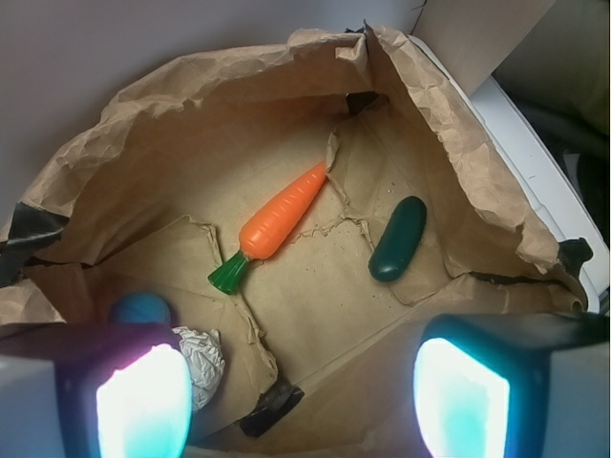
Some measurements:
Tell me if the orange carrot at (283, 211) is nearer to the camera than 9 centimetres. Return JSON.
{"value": false}
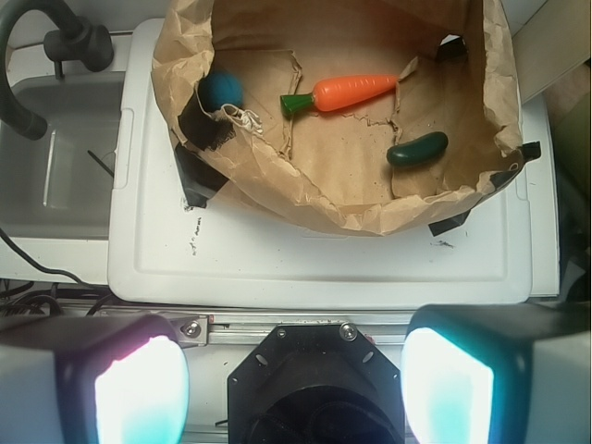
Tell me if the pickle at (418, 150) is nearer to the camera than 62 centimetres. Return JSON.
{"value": true}
